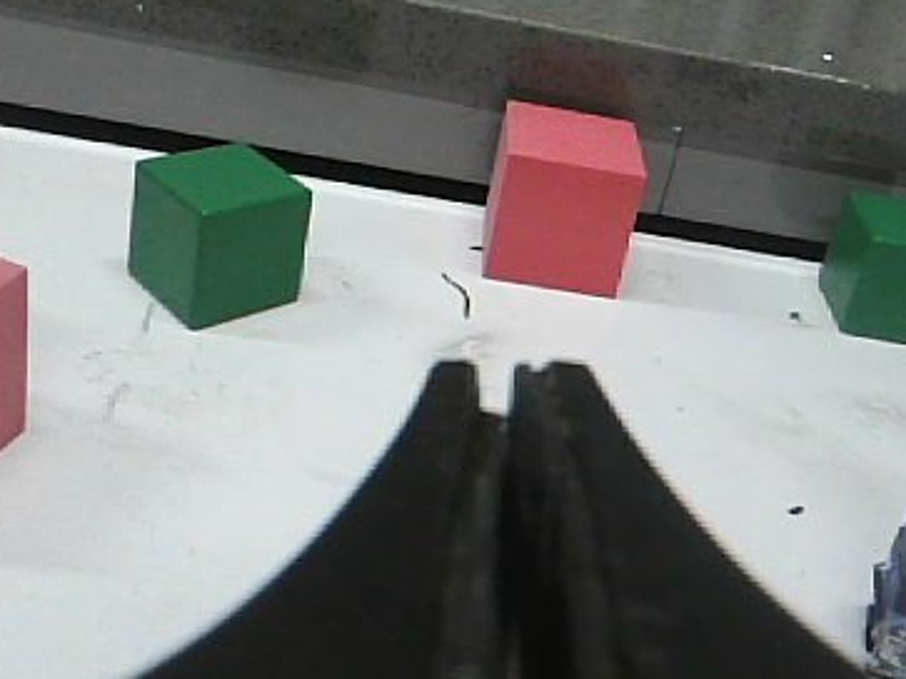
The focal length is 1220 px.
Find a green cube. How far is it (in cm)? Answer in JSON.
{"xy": [218, 225], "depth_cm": 43.6}
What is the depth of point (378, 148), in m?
0.587
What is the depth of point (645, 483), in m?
0.095
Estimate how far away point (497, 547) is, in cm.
9.7
